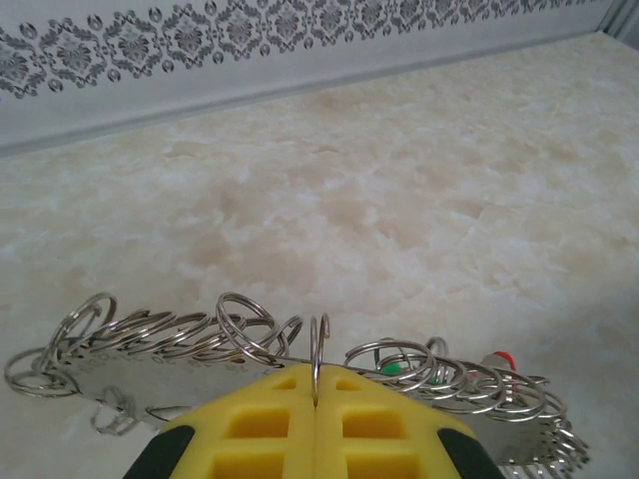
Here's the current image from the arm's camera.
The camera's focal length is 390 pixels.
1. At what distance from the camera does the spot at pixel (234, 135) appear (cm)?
44.7
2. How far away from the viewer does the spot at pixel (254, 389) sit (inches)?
3.1
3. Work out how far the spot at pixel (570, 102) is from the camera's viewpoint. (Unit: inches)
20.8
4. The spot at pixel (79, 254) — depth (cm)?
33.6
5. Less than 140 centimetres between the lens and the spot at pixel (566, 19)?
yes
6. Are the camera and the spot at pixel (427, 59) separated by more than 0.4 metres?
yes
